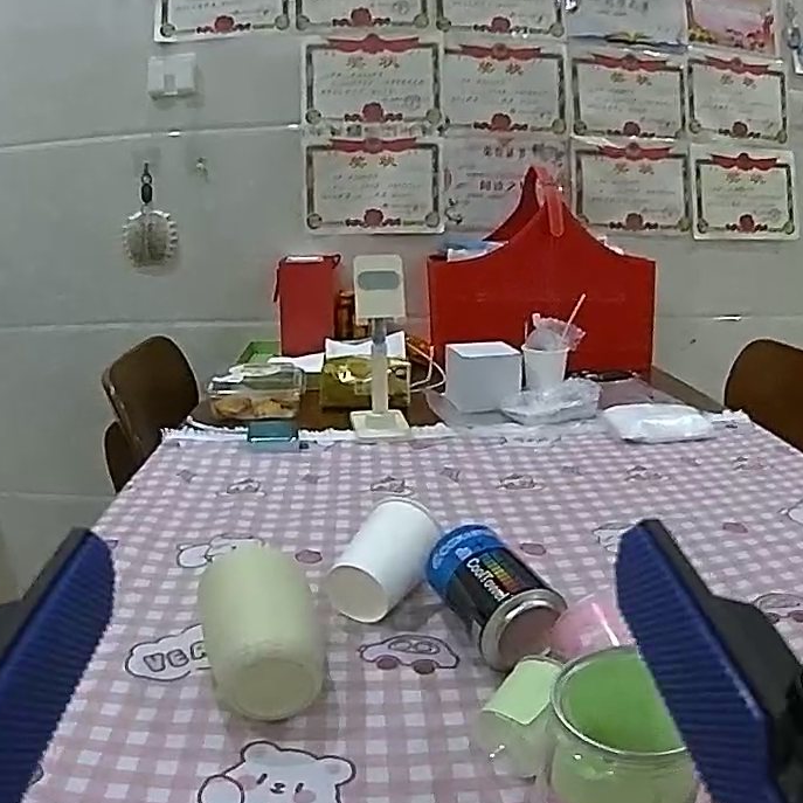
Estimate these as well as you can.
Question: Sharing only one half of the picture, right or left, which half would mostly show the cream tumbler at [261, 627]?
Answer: Left

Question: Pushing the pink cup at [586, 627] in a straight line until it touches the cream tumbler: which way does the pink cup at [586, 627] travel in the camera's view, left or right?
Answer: Left

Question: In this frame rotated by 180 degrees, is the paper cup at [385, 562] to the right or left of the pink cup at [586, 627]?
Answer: Right

